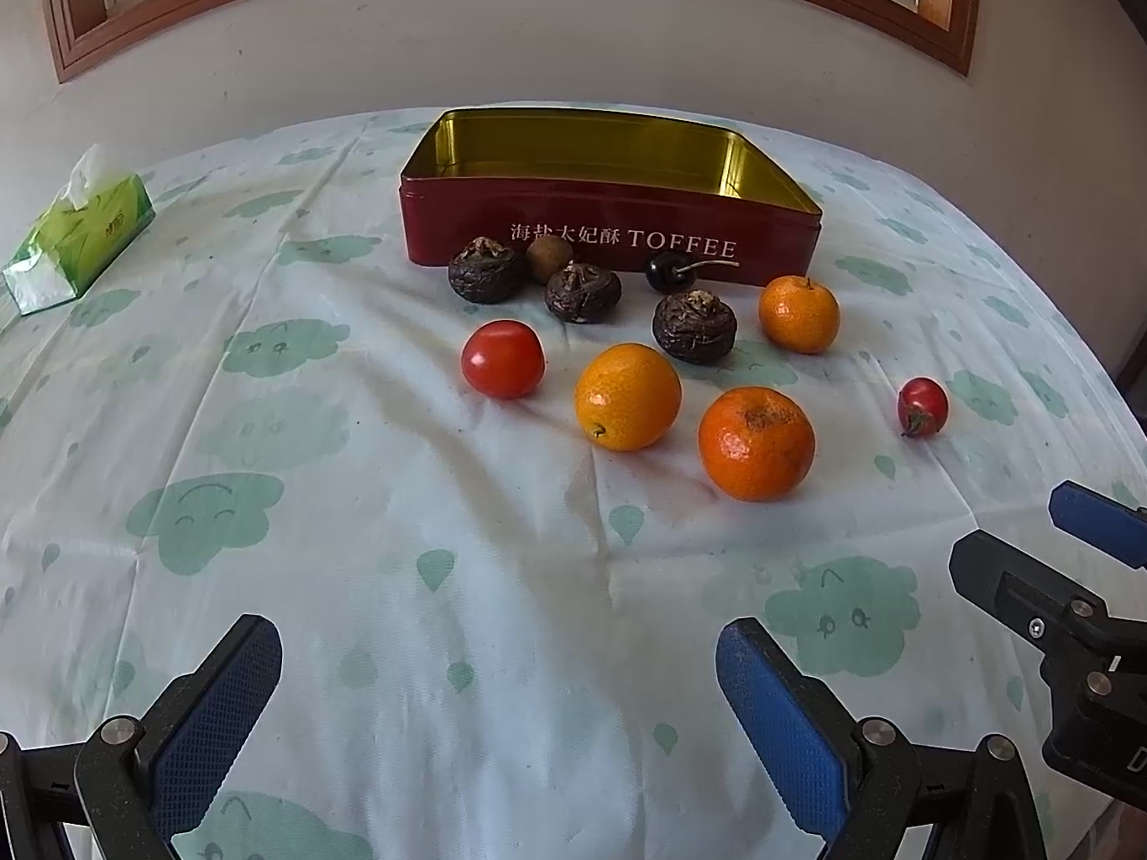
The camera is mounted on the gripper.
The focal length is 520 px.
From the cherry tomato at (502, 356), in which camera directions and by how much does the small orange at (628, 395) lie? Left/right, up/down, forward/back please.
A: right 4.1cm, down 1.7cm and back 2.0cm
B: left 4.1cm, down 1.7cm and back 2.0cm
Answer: A: right 4.1cm, down 1.7cm and back 2.0cm
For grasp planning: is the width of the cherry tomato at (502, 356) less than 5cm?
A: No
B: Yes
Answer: B: Yes
